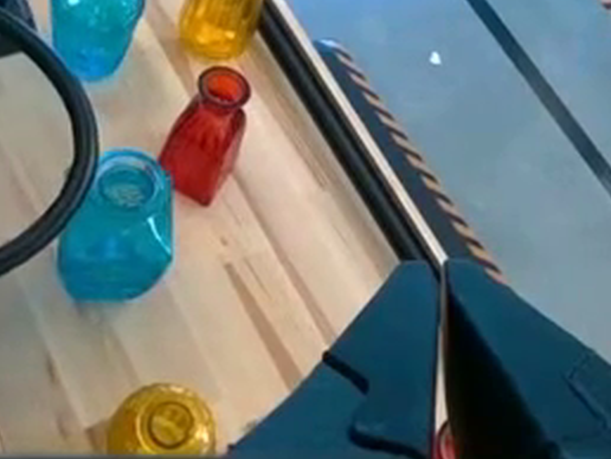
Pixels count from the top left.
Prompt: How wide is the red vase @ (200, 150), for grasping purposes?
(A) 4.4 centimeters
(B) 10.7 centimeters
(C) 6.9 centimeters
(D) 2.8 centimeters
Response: A

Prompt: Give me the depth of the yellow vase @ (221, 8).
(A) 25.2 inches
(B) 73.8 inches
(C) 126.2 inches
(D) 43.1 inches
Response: A

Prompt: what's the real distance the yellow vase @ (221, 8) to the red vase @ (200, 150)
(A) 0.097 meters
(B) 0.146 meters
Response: B

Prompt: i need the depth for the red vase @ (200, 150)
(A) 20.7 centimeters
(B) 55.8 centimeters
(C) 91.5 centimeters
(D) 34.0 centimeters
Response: B

